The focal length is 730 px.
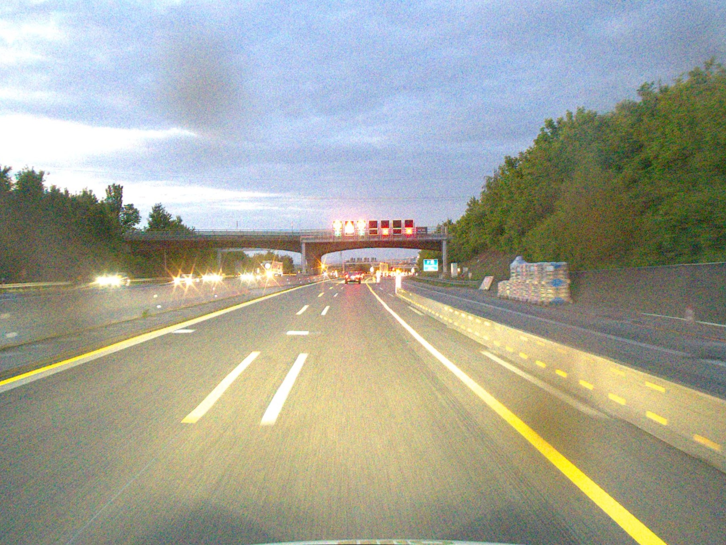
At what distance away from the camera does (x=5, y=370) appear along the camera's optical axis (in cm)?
1048

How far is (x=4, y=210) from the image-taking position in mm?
74149

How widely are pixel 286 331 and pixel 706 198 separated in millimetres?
15136

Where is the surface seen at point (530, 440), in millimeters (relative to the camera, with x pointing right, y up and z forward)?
(1538, -1476, 6765)

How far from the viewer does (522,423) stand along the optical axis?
7479 millimetres

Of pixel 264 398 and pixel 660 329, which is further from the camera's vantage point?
pixel 660 329

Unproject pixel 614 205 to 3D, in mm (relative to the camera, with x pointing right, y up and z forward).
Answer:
(11148, 2829, 32574)

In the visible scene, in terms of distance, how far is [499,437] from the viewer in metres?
6.85

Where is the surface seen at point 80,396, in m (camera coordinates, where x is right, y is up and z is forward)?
(-3.41, -1.42, 8.82)

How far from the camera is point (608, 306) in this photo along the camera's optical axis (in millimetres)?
28099

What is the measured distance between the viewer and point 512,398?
8972mm

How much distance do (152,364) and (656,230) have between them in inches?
859

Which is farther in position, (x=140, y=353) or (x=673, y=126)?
(x=673, y=126)

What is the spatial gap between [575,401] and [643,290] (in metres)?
18.2

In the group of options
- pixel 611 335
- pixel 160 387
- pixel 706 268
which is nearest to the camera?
pixel 160 387

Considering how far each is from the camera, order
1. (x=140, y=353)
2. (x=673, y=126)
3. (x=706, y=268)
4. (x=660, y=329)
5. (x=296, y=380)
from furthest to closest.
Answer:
(x=673, y=126), (x=706, y=268), (x=660, y=329), (x=140, y=353), (x=296, y=380)

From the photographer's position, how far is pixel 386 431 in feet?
23.3

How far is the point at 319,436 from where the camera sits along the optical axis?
6799 millimetres

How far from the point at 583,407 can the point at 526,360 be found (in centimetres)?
347

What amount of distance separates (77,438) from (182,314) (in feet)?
58.5

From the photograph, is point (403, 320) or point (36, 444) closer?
point (36, 444)

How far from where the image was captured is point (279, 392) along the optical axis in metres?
9.26

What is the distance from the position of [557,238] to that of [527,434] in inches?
1433
